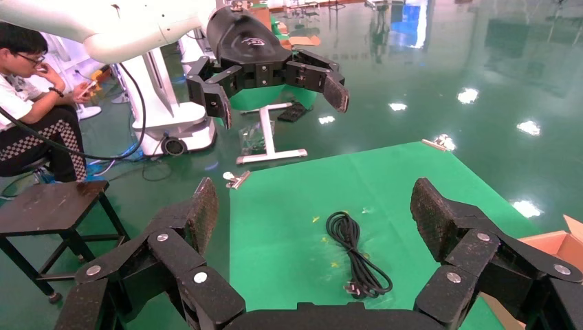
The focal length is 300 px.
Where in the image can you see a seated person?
[34,89]

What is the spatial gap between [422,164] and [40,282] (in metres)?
1.648

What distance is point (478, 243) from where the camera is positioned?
95 millimetres

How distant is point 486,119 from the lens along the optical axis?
2.105 meters

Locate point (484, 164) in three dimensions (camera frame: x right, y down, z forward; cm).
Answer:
(107.9, -2.1, 168.4)

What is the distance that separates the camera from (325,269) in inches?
20.93

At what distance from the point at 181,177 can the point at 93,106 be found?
2.214 meters

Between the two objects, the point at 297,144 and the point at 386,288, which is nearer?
the point at 386,288

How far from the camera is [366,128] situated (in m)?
2.233

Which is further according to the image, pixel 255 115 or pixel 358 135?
pixel 255 115

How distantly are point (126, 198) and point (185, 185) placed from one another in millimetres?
393

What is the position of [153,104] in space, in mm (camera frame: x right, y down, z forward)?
(-1058, -486, 2258)

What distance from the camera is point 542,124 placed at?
199.1 cm

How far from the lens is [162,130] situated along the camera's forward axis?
2.315 meters

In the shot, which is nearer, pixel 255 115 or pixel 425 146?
pixel 425 146

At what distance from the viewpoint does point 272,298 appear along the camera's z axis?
493 millimetres

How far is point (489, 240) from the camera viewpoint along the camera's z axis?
9.6 cm

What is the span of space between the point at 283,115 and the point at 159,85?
1040mm

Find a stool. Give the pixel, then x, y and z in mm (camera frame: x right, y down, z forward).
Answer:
(55,206), at (-900, 145, 1122)
